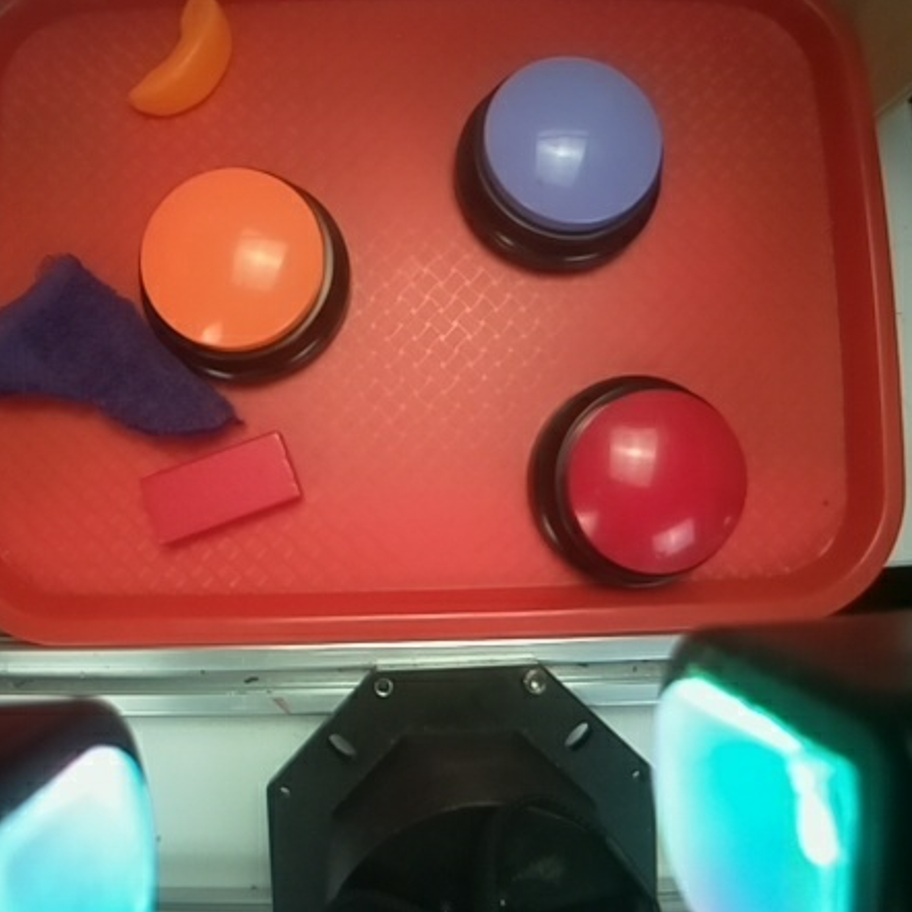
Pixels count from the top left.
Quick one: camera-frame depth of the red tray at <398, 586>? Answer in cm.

29.0

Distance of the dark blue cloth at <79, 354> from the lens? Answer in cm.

28.1

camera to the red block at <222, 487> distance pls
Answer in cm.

28.3

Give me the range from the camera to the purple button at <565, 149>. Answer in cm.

26.4

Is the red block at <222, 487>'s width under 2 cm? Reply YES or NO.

NO

